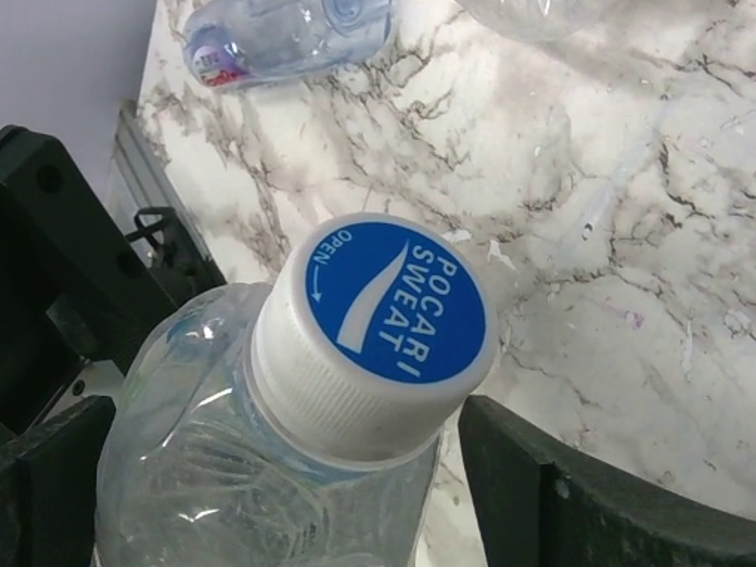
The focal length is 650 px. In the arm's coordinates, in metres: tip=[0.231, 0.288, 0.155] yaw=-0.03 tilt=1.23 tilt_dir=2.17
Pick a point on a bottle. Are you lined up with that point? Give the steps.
Bottle: at (302, 377)
Going straight down, the gripper lands at: (638, 374)
Offset right in the image ≈ 0.040 m (as if seen from straight overhead; perspective puts the point's pixel left of the landing spot)
Offset up in the image ≈ 0.010 m
Image right, in the arm's axes = (cos(yaw), sin(yaw)) = (cos(-0.03), sin(-0.03)) = (1.000, -0.030)
Image up, in the arm's axes = (-sin(yaw), cos(yaw)) = (0.030, 1.000)
Move = offset right × image right + offset up × image up = 0.040 × (1.000, -0.030) + 0.010 × (0.030, 1.000) = (0.040, 0.009) m
Target = tip + move = (0.231, 0.288) + (0.040, 0.009) = (0.271, 0.297) m
Length of the move = √(0.040² + 0.009²) = 0.041 m
Lined up (within 0.02 m)? 0.041 ≥ 0.02, so no
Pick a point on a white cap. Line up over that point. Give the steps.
White cap: at (372, 332)
Going straight down, the gripper lands at: (638, 374)
Offset right in the image ≈ 0.046 m (as if seen from straight overhead; perspective puts the point's pixel left of the landing spot)
Offset up in the image ≈ 0.017 m
Image right, in the arm's axes = (cos(yaw), sin(yaw)) = (cos(-0.03), sin(-0.03)) = (1.000, -0.030)
Image up, in the arm's axes = (-sin(yaw), cos(yaw)) = (0.030, 1.000)
Move = offset right × image right + offset up × image up = 0.046 × (1.000, -0.030) + 0.017 × (0.030, 1.000) = (0.047, 0.016) m
Target = tip + move = (0.231, 0.288) + (0.047, 0.016) = (0.278, 0.304) m
Length of the move = √(0.047² + 0.016²) = 0.050 m
Lined up before the move (within 0.02 m)? 0.050 ≥ 0.02, so no
